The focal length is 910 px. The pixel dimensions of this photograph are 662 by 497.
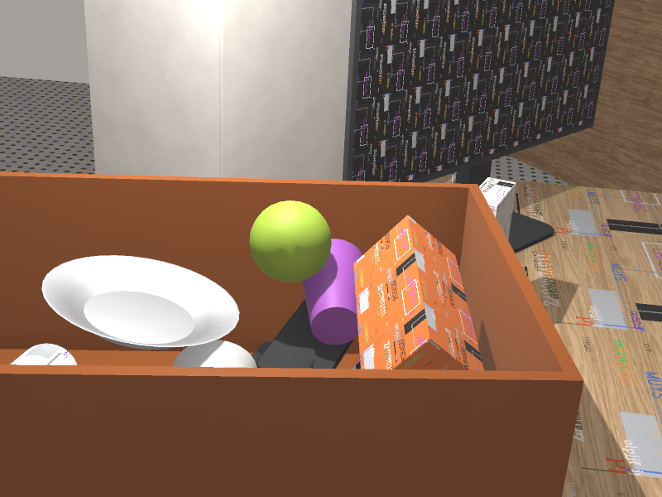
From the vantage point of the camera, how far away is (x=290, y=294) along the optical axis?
105.8 cm

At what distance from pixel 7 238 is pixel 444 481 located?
579 mm

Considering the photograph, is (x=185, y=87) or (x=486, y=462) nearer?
(x=486, y=462)

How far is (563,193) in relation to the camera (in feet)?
5.359

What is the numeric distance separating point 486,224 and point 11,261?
529 mm

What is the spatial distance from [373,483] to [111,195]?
0.472m

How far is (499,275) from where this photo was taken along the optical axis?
868mm

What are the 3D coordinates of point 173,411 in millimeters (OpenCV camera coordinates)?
(-114, 117, 656)

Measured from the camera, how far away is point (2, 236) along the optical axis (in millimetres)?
1010

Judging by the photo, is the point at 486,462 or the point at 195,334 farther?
the point at 195,334

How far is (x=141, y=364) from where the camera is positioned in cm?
105.3

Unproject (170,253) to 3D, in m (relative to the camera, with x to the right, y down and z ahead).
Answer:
(-0.182, 0.006, 1.029)

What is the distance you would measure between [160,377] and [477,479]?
25.3cm

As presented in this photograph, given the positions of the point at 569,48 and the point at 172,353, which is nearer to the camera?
the point at 172,353

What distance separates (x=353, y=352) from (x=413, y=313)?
0.345 metres

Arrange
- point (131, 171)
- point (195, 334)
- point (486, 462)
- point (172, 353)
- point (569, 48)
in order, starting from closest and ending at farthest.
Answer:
point (486, 462), point (195, 334), point (172, 353), point (131, 171), point (569, 48)

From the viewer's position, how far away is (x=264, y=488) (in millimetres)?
689

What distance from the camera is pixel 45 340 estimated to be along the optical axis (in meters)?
1.068

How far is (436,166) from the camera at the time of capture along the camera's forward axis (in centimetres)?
130.6

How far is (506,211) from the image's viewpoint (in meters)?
1.124

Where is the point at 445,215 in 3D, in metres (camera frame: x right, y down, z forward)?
(0.129, -0.037, 1.026)

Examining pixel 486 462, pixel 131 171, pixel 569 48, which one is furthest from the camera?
pixel 569 48

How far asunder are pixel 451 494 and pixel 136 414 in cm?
24.7
